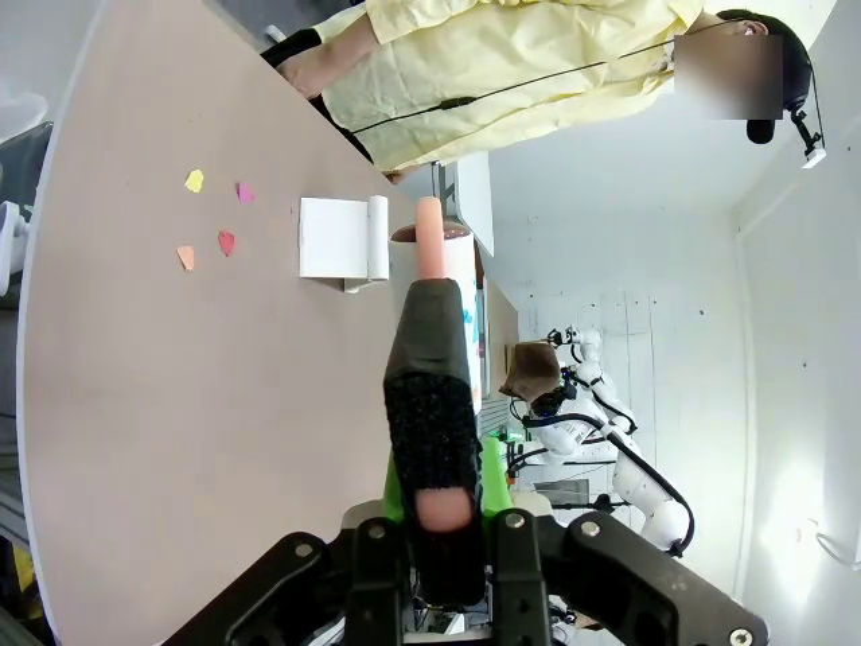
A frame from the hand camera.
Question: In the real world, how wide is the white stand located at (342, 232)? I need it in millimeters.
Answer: Approx. 109 millimetres

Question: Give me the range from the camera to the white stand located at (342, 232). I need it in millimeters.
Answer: Approx. 591 millimetres

